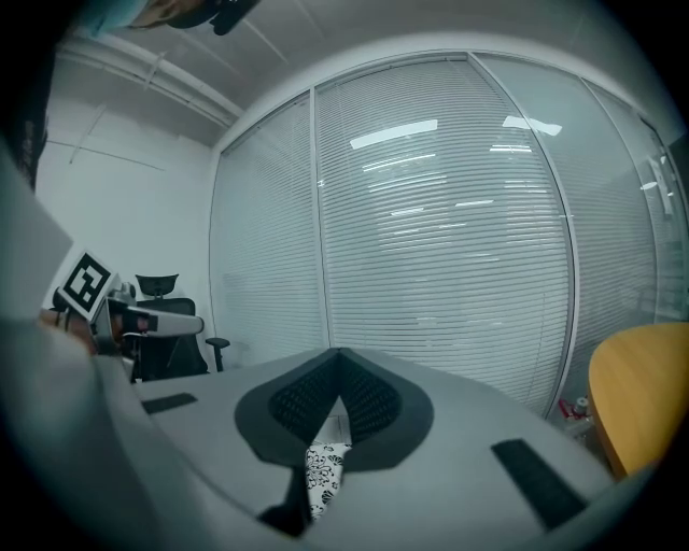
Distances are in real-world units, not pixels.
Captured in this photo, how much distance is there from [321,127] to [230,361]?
5.224 feet

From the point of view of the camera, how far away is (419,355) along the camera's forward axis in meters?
0.534

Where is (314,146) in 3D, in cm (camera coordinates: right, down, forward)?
(-14.9, -61.2, 67.3)

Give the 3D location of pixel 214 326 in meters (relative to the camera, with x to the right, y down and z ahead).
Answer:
(-1.012, 0.424, 1.027)

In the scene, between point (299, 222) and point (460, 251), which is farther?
point (299, 222)

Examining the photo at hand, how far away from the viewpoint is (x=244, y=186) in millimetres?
879

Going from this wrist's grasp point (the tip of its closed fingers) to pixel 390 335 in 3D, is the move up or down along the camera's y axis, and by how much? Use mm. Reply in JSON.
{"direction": "down", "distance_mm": 182}

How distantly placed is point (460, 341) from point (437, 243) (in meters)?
0.361

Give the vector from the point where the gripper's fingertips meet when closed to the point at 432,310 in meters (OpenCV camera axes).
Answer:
(0.310, 0.082, 0.414)

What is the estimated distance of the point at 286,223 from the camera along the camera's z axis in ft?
2.445

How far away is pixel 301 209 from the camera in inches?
28.07

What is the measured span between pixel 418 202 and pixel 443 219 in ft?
0.343

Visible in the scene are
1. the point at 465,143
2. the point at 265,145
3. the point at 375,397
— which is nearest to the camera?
the point at 375,397

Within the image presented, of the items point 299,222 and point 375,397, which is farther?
point 299,222

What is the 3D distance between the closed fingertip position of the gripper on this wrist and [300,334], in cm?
69.0

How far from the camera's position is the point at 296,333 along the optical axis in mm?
730

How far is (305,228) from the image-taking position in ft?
2.319

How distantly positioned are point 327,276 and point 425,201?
0.466m

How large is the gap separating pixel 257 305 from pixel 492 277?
1.072 m

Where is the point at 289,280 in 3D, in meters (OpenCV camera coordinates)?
(-0.266, 0.039, 0.742)

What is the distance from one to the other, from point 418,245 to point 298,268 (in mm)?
506

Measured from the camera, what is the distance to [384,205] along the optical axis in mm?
570

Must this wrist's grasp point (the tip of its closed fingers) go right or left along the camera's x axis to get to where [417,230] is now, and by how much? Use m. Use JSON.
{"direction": "right", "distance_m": 0.259}

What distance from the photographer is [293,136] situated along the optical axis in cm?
74.3

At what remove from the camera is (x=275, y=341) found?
0.784 meters

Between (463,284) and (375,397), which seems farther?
(463,284)

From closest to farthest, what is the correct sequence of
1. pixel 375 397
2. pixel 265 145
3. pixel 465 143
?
1. pixel 375 397
2. pixel 465 143
3. pixel 265 145
